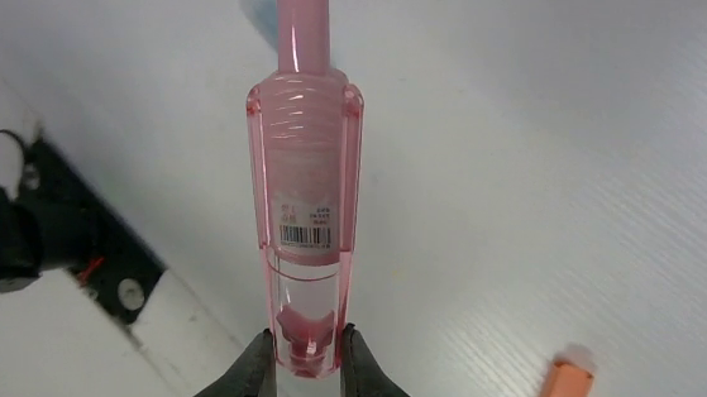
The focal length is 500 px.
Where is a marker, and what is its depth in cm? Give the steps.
Pixel: (306, 220)
Endpoints: (253, 172), (358, 172)
Size in pixels = 358 - 253 = 105 px
True size ≈ 2.6 cm
Depth = focal length × true size / size in pixels = 500 × 2.6 / 105 = 12.4 cm
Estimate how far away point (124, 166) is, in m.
0.443
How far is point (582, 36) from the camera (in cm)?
26.2
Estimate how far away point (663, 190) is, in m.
0.259
